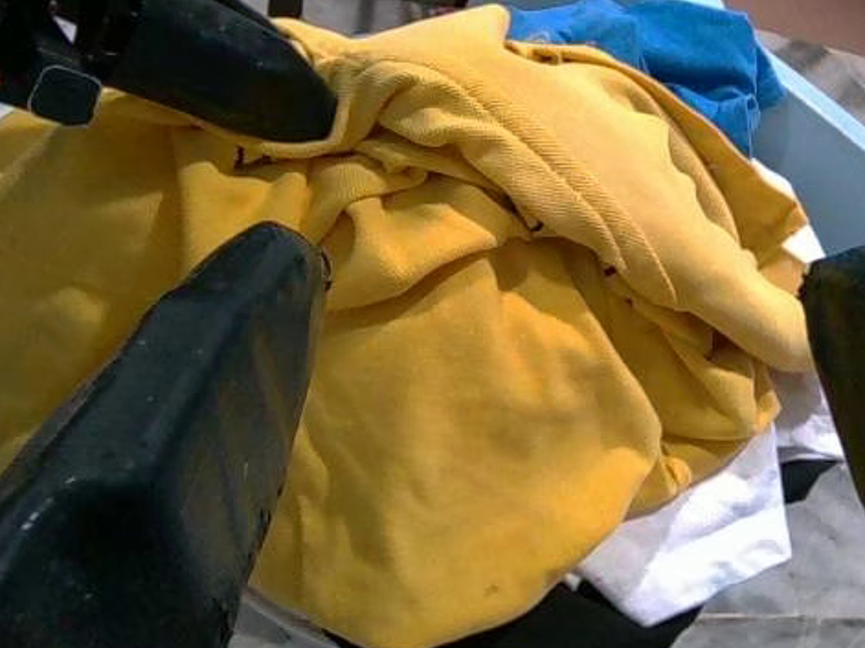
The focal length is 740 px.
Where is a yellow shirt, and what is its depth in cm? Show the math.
Location: (476, 371)
Edges: (314, 141), (486, 629)
Apparent span = √((486 − 314)² + (629 − 141)²) = 517 px
True span ≈ 14.9 cm
Depth = focal length × true span / apparent span = 740 × 14.9 / 517 = 21.3 cm
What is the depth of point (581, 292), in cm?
23.5
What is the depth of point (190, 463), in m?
0.062
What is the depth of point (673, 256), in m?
0.232
